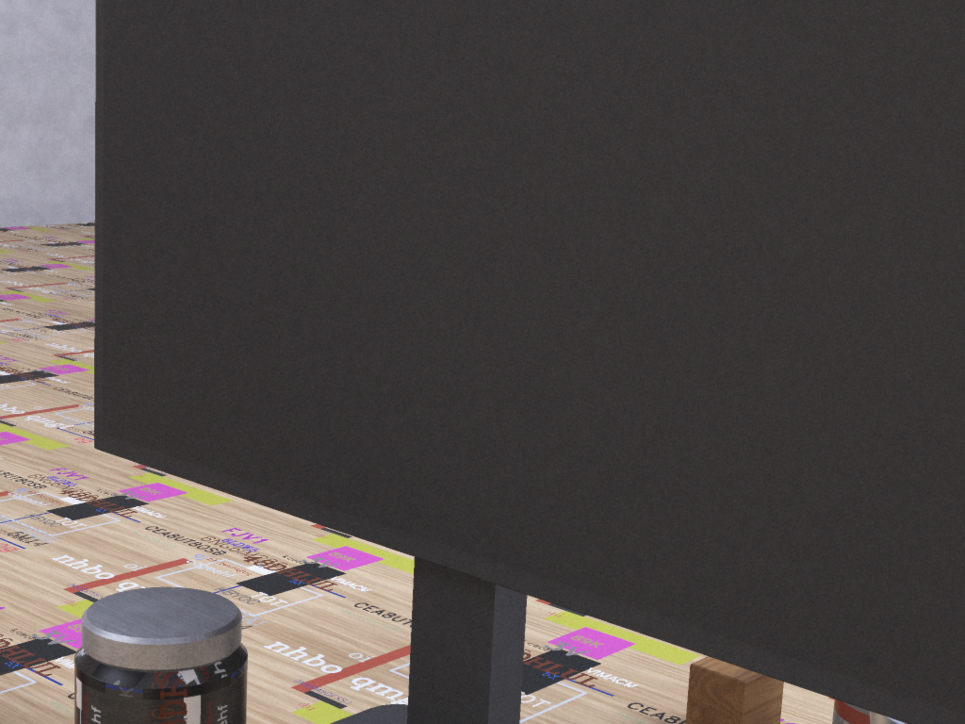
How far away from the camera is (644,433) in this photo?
2.277 feet

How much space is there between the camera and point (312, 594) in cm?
114.3

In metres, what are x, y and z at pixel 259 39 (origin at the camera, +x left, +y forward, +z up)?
(0.116, 0.832, 0.169)

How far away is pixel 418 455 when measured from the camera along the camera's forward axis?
78.8 cm

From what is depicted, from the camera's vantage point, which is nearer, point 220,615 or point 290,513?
point 220,615

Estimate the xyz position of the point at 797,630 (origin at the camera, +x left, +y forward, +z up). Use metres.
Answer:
(-0.129, 0.653, -0.110)

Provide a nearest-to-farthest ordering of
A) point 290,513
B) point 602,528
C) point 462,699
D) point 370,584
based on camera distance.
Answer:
point 602,528
point 462,699
point 290,513
point 370,584

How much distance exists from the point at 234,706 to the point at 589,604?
165 millimetres

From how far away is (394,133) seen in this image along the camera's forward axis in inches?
30.50

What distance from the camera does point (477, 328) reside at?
0.75 meters

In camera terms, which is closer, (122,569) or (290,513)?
(290,513)

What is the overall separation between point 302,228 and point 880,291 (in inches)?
12.95

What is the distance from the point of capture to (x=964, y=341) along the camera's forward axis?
0.59 metres

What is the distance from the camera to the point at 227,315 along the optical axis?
87.5 cm

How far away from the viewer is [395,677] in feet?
3.28

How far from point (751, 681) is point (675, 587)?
23.4 centimetres

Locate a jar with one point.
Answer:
[161,659]

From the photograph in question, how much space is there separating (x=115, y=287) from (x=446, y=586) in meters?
0.29
